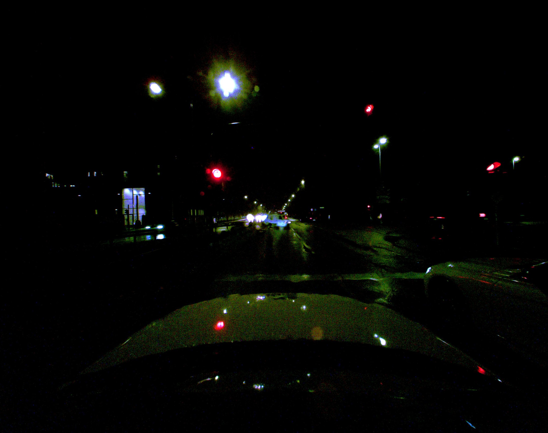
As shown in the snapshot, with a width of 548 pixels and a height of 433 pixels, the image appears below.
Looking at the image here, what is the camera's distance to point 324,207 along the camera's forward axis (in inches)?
1810

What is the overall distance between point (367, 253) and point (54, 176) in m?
8.63

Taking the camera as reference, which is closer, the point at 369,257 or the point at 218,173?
the point at 369,257

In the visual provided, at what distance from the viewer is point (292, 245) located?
34.0ft

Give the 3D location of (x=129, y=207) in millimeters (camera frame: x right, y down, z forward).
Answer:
(-20208, -999, 27974)

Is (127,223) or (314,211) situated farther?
(314,211)

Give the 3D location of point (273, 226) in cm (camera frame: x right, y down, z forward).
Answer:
(-54, 130, 2418)

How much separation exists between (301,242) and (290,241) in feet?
2.50

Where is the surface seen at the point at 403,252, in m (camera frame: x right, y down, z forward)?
(4.92, 1.43, 8.02)

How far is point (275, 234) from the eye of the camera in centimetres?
2342

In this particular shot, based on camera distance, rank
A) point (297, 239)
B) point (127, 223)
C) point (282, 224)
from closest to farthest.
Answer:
point (297, 239) < point (282, 224) < point (127, 223)

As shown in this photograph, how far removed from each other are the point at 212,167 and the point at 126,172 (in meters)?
44.9

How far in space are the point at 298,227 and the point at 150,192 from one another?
34.8m

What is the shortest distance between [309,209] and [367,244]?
42815mm

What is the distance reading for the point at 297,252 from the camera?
859cm

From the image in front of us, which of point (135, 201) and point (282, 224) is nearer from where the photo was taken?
point (282, 224)

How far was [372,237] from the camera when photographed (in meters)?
13.0

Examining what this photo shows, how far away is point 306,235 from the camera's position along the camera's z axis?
15.4 m

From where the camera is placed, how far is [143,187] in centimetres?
4254

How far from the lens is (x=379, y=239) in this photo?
40.7 ft

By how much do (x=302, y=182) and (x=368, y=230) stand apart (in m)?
39.0

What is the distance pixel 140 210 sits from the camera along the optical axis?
28.7 metres

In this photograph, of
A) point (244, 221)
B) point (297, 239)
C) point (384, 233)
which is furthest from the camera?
point (244, 221)
